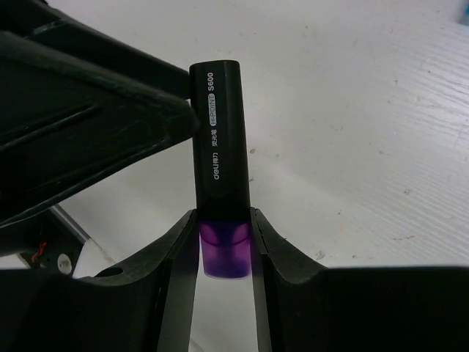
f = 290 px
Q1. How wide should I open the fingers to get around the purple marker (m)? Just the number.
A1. 0.025

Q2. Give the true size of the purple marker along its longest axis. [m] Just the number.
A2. 0.100

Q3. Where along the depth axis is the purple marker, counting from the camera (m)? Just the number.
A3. 0.134

